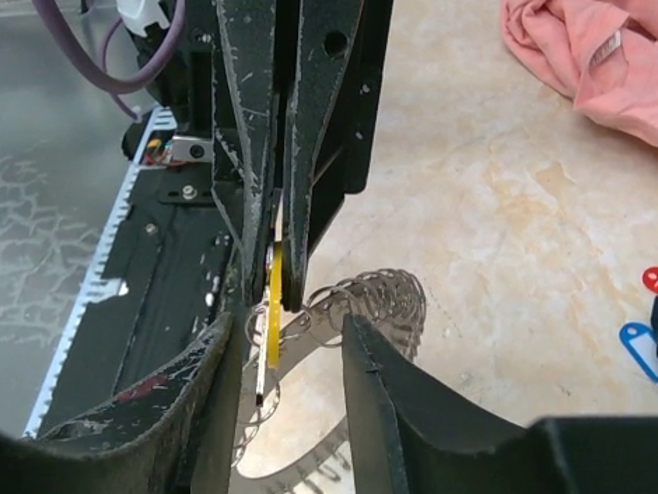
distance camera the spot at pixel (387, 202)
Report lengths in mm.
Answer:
497 mm
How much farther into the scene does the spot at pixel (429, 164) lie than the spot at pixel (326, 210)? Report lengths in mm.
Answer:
312 mm
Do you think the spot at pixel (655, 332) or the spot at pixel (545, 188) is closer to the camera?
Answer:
The spot at pixel (655, 332)
